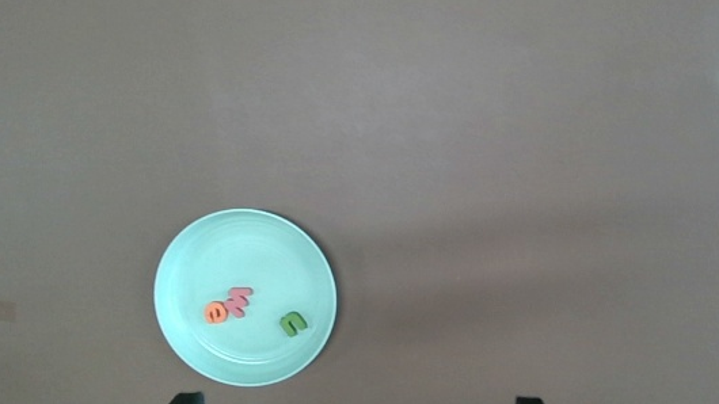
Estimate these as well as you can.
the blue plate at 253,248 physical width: 19.8cm.
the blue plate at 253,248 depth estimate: 58.1cm.
